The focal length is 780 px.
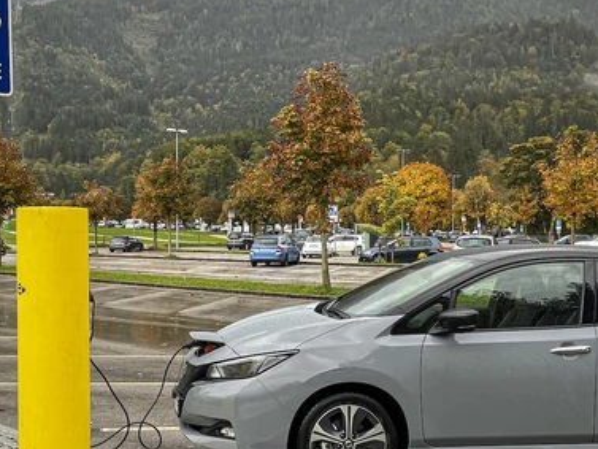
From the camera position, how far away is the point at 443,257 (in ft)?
20.1

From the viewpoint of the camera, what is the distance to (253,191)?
7605cm

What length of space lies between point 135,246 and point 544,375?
199 ft

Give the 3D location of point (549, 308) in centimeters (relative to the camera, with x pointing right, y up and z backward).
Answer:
(173, -59, -543)

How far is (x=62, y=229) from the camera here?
4998 mm

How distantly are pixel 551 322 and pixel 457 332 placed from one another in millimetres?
688

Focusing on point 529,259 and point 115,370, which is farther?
point 115,370

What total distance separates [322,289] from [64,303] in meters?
17.0

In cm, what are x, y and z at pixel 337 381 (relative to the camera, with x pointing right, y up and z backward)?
(25, -103, -508)

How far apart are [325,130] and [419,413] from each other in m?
16.7

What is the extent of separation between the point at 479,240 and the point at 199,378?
42.9 meters

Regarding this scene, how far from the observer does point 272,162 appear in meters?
22.6

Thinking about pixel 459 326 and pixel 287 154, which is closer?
pixel 459 326

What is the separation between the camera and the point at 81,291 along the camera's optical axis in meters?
5.06

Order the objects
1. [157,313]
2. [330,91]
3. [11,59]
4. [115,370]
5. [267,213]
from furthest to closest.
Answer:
1. [267,213]
2. [330,91]
3. [157,313]
4. [115,370]
5. [11,59]

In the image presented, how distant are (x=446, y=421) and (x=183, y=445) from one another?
2.36 m

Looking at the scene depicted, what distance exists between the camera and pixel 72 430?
16.5 ft

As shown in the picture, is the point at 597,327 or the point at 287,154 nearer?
the point at 597,327

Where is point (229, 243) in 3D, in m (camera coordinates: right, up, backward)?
(-6.05, -1.70, -67.60)

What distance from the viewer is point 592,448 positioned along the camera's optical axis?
17.4 ft

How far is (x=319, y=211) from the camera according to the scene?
2220 cm

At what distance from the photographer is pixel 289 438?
511cm

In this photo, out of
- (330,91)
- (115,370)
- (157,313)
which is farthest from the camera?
(330,91)
